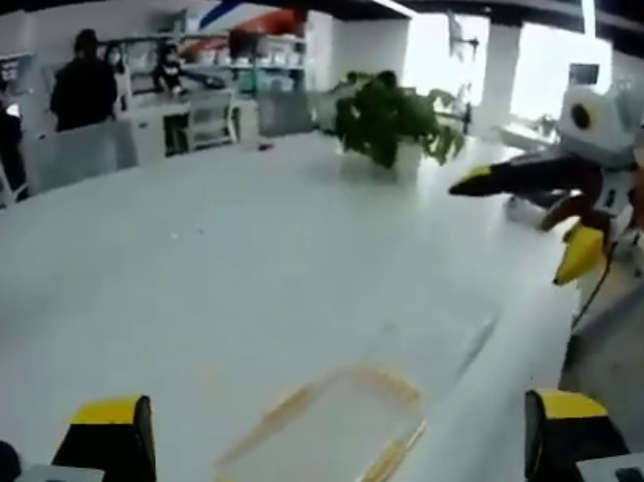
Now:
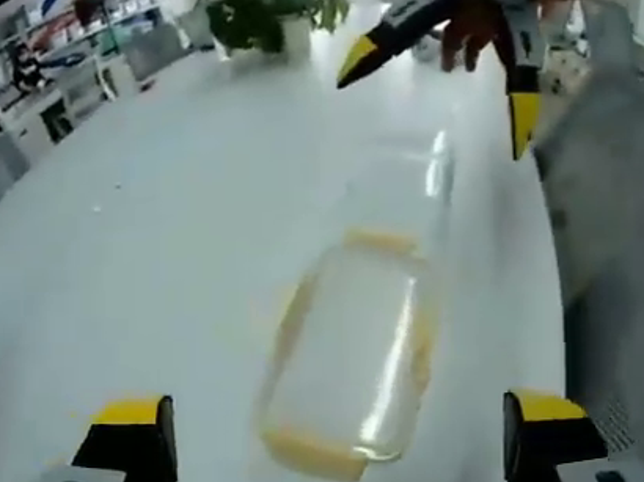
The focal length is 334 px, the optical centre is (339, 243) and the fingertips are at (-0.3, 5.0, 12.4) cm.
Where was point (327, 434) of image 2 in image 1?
out of view
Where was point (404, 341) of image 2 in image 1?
[368, 468]
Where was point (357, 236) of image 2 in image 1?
[371, 369]
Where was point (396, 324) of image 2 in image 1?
[370, 454]
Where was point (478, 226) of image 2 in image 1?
[487, 401]
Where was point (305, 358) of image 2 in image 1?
[275, 447]
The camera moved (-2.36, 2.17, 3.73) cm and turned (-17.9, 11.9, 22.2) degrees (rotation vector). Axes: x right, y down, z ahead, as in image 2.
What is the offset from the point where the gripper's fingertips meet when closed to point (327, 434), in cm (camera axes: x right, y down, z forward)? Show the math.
In image 1: out of view, so can't triangulate
Estimated depth ≈ 19.4 cm
Right of the camera ≈ -0.8 cm
Down from the camera ≈ 12.5 cm
Offset = (right, down, depth) - fingertips = (-0.8, 12.5, 19.4) - (-0.3, 5.0, 12.4) = (-0.5, 7.5, 7.0) cm
Between the fingers? no
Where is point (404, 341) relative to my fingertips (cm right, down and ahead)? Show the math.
In image 1: (368, 468)
Lens distortion: too large to triangulate
Estimated depth ≈ 23.6 cm
Right of the camera ≈ 4.8 cm
Down from the camera ≈ 7.2 cm
Offset = (right, down, depth) - fingertips = (4.8, 7.2, 23.6) - (-0.3, 5.0, 12.4) = (5.1, 2.2, 11.2) cm
Between the fingers? no
